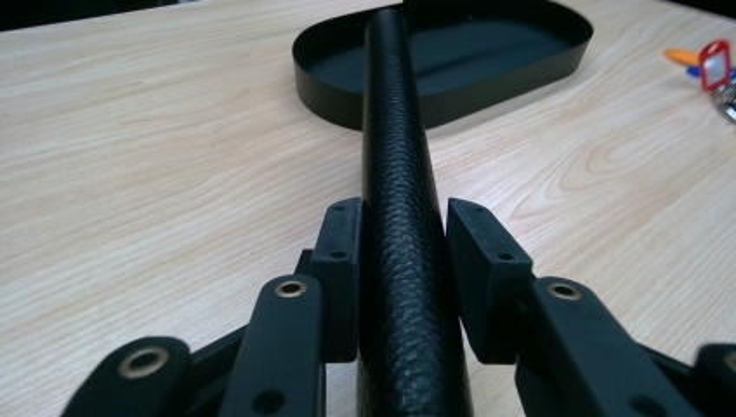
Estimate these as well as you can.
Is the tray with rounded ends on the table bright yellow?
No, the tray is black.
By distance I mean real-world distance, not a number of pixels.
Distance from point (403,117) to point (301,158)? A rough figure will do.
About 117 mm
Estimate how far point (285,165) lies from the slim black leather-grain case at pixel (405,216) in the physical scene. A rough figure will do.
About 165 mm
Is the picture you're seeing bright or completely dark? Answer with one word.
Bright
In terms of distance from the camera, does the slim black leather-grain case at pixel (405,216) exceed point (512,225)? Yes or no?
No
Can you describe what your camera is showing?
My gripper is holding a slim black object with a leather-like texture above a light wood-grain table, with a dark rounded tray ahead and some colourful key tags off to the right.
